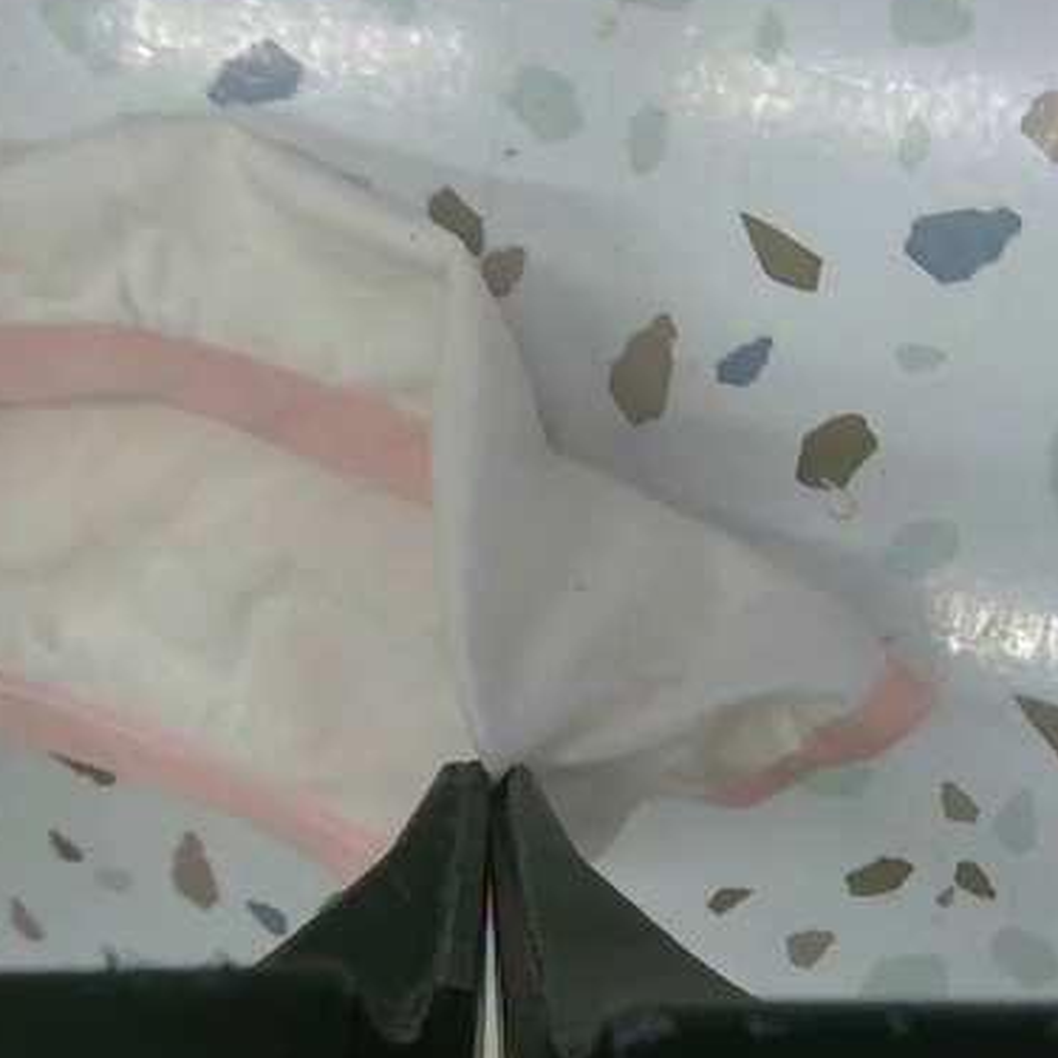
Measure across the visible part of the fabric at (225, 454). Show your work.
True size: about 13.9 cm
Edge pixels: (106, 767), (332, 175)
Apparent size = sqrt((332 - 106)^2 + (767 - 175)^2) = 634 px
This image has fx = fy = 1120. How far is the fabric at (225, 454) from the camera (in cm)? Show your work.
Depth = focal length * true size / apparent size = 1120 * 13.9 / 634 = 24.6 cm
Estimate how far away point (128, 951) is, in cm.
28.7
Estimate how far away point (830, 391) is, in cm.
20.8
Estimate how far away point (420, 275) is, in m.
0.209
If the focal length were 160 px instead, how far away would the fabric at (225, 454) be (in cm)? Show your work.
Depth = focal length * true size / apparent size = 160 * 13.9 / 634 = 3.5 cm
